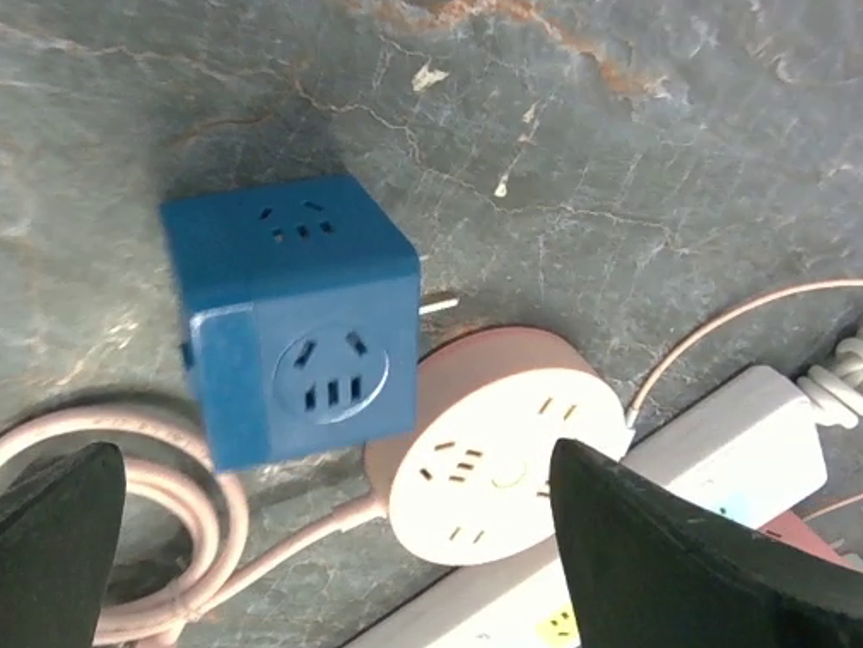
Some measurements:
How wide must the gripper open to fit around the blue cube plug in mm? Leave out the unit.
58

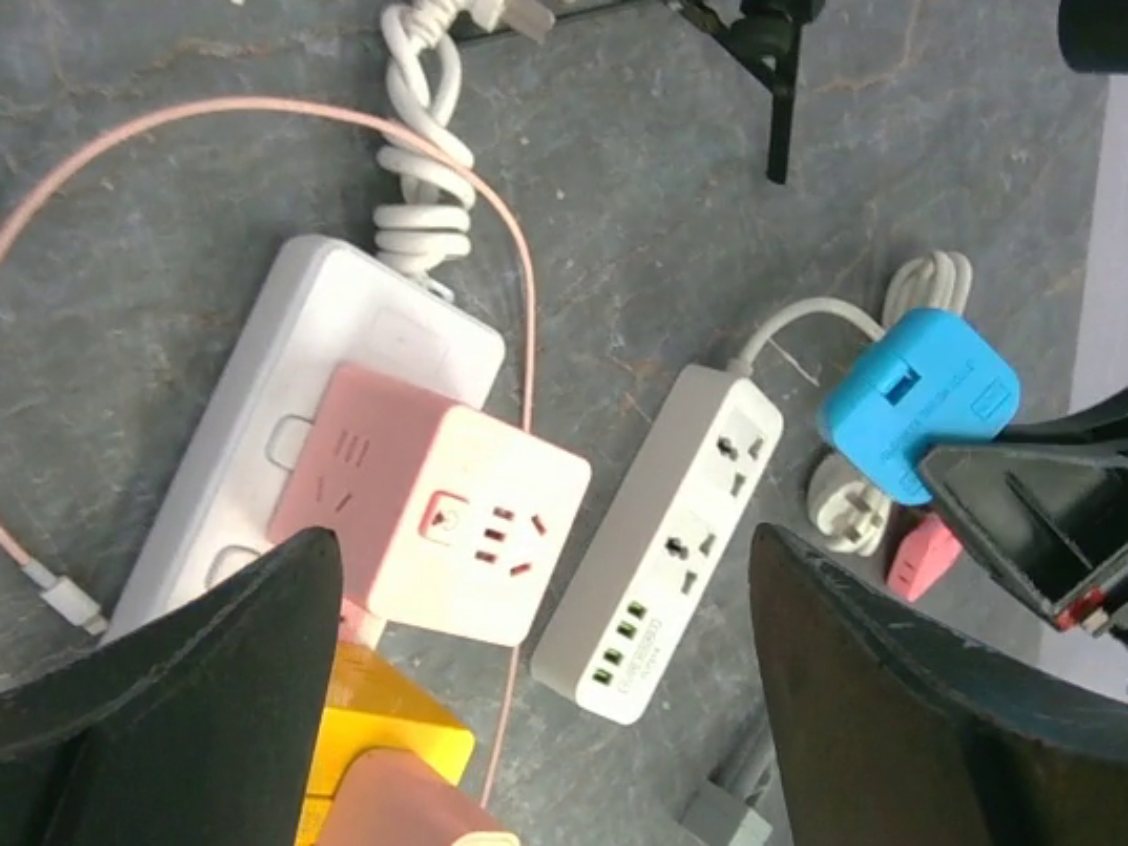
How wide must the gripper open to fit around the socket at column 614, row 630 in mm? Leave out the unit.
55

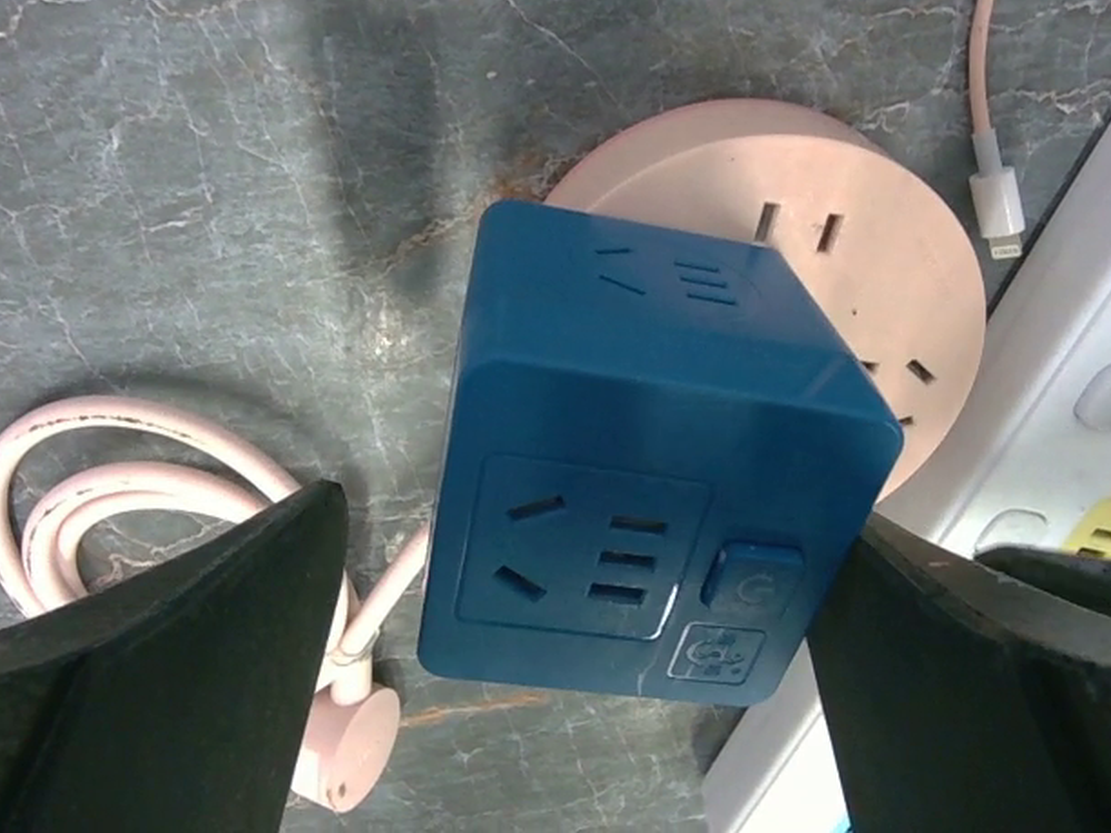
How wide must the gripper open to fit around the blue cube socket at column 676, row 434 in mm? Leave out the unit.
56

